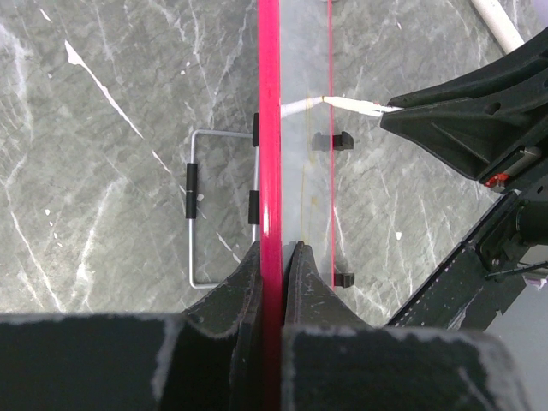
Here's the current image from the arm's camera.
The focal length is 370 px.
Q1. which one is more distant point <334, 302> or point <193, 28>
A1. point <193, 28>

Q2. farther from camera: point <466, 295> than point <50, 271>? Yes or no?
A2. yes

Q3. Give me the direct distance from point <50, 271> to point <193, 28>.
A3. 25.7 centimetres

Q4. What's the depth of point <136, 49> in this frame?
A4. 34.9 centimetres

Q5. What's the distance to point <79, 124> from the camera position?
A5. 33.2 centimetres

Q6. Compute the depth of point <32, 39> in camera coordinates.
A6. 32.1 centimetres

